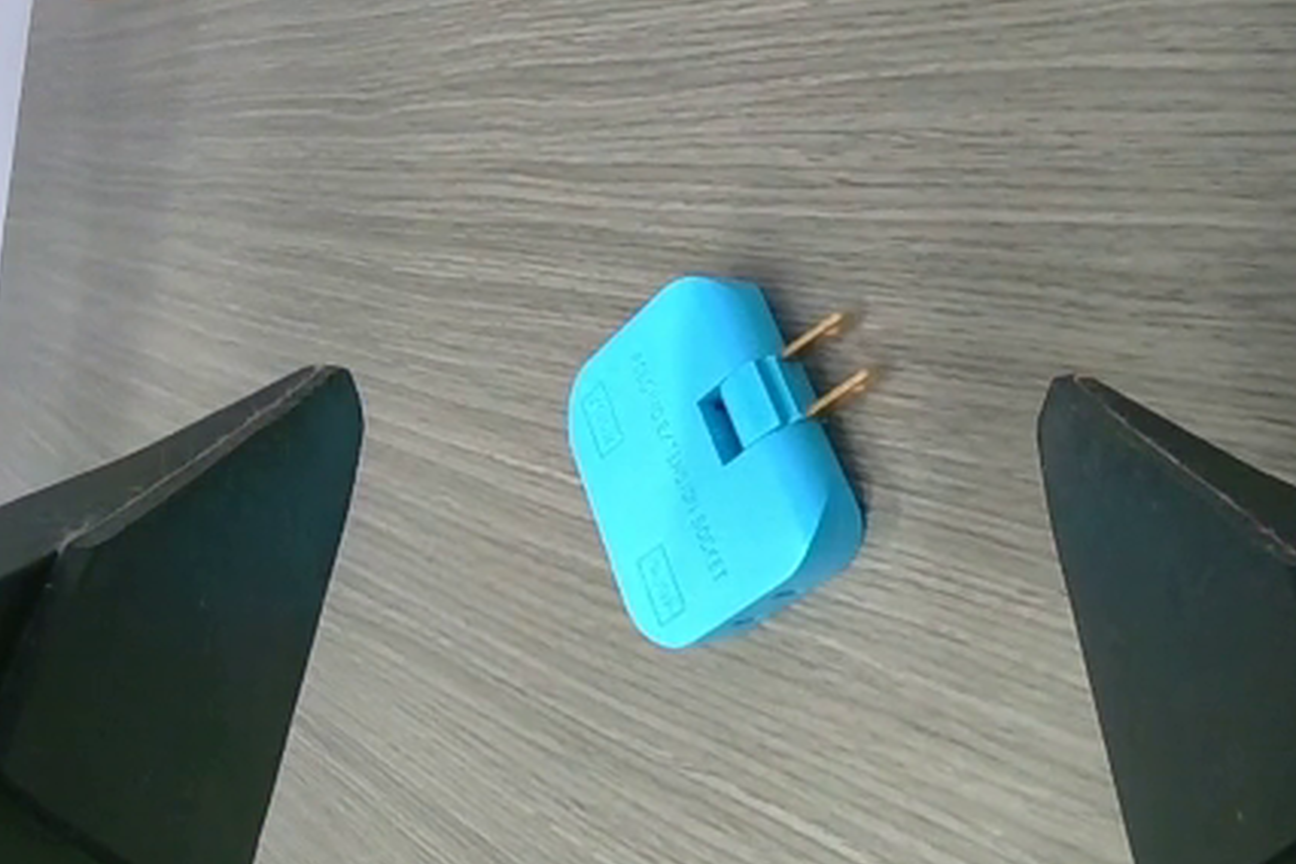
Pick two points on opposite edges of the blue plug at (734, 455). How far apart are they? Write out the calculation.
Physical size ~ 6.6 cm
Edge pixels: (676, 281), (784, 604)
Size in the image = sqrt((784 - 676)**2 + (604 - 281)**2) = 341 px
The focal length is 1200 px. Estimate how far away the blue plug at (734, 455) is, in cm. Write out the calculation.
Distance from the camera = focal length * physical size / size in the image = 1200 * 6.6 / 341 = 23.2 cm
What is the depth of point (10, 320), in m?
0.633
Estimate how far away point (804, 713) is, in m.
0.230
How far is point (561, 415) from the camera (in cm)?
29.2
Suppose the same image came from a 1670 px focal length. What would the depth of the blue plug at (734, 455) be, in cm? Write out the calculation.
Distance from the camera = focal length * physical size / size in the image = 1670 * 6.6 / 341 = 32.3 cm
